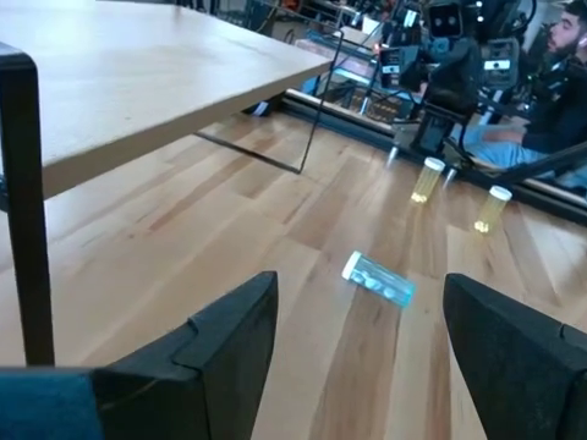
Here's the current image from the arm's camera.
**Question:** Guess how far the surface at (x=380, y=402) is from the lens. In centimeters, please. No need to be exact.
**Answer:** 26 centimeters.

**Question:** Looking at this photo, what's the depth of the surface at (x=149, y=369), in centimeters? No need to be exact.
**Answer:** 6 centimeters.

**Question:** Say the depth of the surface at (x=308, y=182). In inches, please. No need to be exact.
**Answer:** 20 inches.

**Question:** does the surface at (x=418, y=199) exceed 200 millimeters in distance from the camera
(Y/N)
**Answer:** Y.

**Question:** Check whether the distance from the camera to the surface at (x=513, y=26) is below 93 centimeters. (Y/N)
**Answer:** Y.

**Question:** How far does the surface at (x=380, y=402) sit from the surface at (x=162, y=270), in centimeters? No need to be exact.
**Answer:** 19 centimeters.

